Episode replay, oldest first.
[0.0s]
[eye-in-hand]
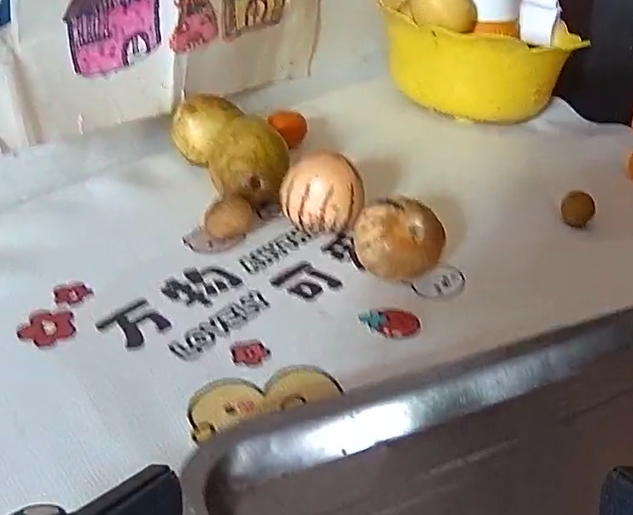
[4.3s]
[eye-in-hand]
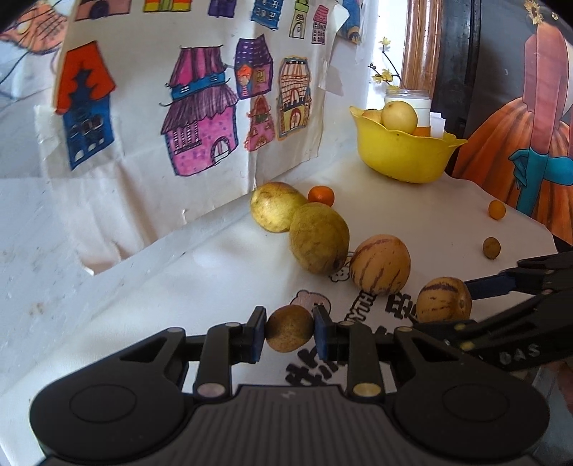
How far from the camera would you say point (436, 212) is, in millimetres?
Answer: The distance between the camera and point (436, 212) comes out to 348 mm.
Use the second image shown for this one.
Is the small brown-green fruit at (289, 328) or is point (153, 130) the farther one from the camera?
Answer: Of the small brown-green fruit at (289, 328) and point (153, 130), the one sitting further away is point (153, 130).
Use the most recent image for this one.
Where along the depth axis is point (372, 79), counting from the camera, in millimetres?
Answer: Point (372, 79) sits 424 mm from the camera.
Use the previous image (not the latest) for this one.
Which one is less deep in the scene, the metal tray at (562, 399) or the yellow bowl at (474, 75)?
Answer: Of the metal tray at (562, 399) and the yellow bowl at (474, 75), the lower depth value goes to the metal tray.
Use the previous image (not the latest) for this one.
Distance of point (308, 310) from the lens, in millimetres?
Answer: The scene depth at point (308, 310) is 345 mm.
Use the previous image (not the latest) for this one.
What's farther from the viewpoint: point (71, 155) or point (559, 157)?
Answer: Of point (71, 155) and point (559, 157), the one sitting further away is point (559, 157).
